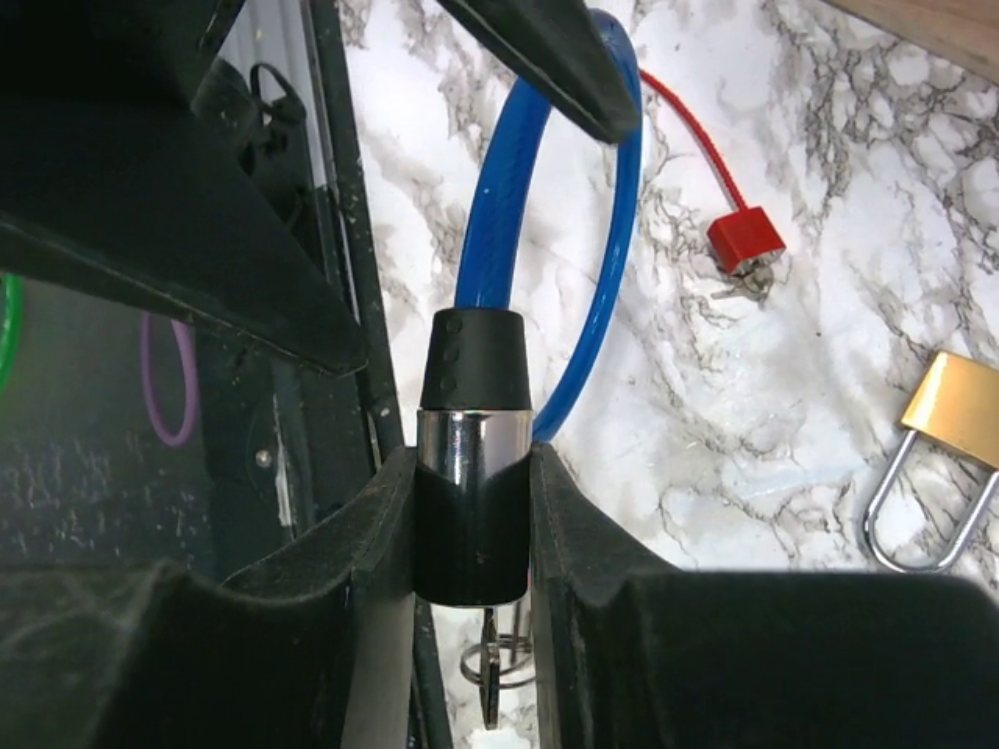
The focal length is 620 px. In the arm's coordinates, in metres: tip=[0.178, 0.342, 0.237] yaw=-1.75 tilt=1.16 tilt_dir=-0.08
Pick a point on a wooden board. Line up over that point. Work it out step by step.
Wooden board: pixel (959, 30)
Spot straight below the gripper: (478, 458)
Offset right in the image ~ 0.233 m
Offset up in the image ~ 0.266 m
Image right, in the arm's axes = (cos(yaw), sin(yaw)) = (cos(-1.75), sin(-1.75)) = (-0.178, -0.984)
Image up, in the arm's axes = (-sin(yaw), cos(yaw)) = (0.984, -0.178)
Move = offset right * image right + offset up * image up = 0.233 * (-0.178, -0.984) + 0.266 * (0.984, -0.178) = (0.220, -0.277) m
Target = tip + move = (0.178, 0.342) + (0.220, -0.277) = (0.398, 0.065) m
Length of the move = sqrt(0.220**2 + (-0.277)**2) = 0.354 m
Lined up before the move (within 0.02 m)? 0.354 >= 0.02, so no
